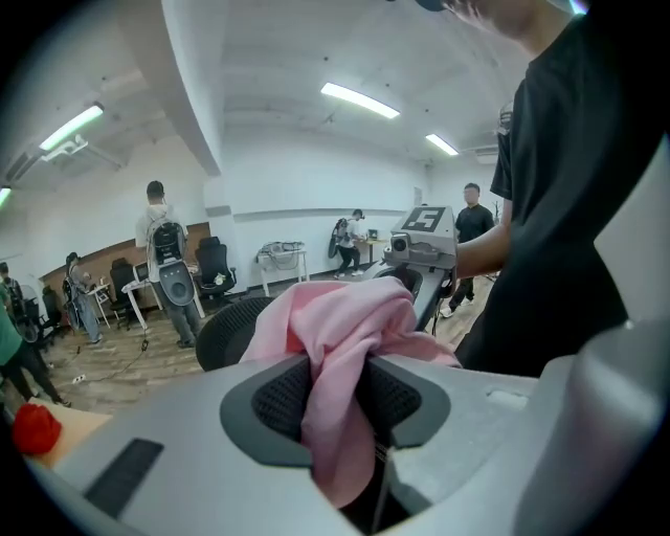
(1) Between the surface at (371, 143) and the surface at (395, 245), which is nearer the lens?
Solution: The surface at (395, 245)
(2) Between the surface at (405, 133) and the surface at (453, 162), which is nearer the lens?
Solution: The surface at (405, 133)
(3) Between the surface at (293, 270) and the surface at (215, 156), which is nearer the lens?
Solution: The surface at (215, 156)
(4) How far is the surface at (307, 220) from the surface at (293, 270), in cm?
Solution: ~104 centimetres
